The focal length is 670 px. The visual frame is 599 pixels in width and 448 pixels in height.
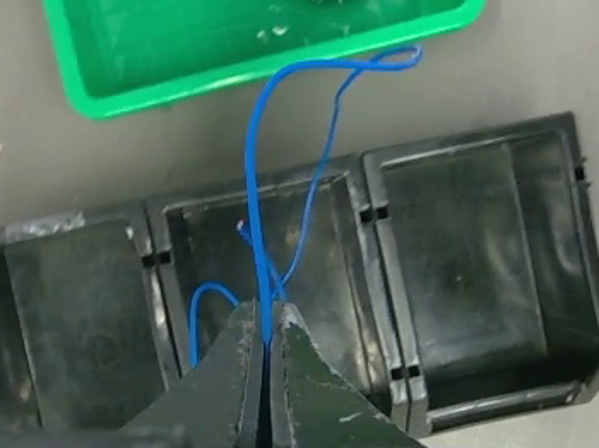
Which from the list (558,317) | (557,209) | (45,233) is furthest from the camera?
(558,317)

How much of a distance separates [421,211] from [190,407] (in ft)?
1.233

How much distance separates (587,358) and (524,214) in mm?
101

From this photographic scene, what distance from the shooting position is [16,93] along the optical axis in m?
0.435

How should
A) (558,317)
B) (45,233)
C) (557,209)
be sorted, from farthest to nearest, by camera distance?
(558,317) > (557,209) > (45,233)

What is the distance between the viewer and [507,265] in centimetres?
45.2

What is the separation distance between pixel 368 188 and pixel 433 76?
0.125 m

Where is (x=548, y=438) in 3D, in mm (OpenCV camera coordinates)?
(168, 146, 458)

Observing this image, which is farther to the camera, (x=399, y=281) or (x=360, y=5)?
(x=360, y=5)

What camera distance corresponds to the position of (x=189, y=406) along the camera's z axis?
87mm

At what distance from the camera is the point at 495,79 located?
1.489ft

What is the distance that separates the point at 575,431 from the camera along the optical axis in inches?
18.06

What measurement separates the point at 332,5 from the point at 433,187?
0.448 feet

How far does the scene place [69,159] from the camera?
17.24 inches

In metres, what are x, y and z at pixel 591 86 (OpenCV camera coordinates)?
(0.195, -0.092, 0.458)

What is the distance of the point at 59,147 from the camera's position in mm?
438

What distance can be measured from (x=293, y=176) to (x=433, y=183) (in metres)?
0.123

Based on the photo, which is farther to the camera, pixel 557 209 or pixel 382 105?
pixel 382 105

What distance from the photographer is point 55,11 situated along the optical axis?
14.78 inches

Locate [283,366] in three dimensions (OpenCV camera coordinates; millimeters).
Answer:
(-3, 22, 103)

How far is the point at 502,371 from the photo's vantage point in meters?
0.445

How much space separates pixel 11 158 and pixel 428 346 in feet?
1.003

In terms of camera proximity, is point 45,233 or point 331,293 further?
point 331,293
